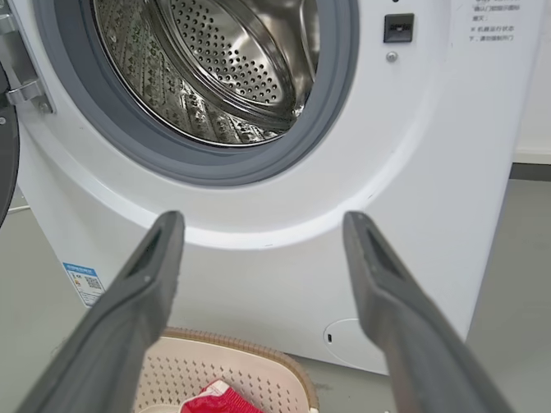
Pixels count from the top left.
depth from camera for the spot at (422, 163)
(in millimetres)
I'd say 370 millimetres.
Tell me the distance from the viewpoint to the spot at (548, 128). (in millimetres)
It's roughly 881 millimetres from the lens.
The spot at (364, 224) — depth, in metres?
Roughly 0.105 metres from the viewpoint.
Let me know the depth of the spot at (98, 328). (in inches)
Depth: 2.9 inches.
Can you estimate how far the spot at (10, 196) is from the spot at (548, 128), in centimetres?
I get 99.5 centimetres.
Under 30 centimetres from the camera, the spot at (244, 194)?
No
